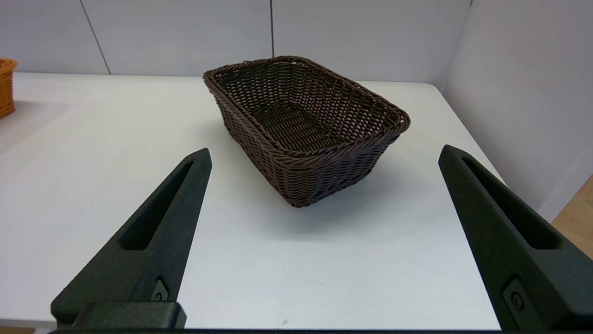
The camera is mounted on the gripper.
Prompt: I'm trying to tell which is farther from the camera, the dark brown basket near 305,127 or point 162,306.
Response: the dark brown basket near 305,127

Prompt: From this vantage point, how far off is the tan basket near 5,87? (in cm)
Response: 54.3 centimeters

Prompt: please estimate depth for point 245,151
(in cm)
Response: 44.9 centimeters

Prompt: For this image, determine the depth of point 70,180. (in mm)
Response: 417 millimeters

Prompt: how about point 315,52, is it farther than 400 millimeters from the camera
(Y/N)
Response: Y

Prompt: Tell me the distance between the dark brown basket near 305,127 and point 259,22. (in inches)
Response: 10.8 inches

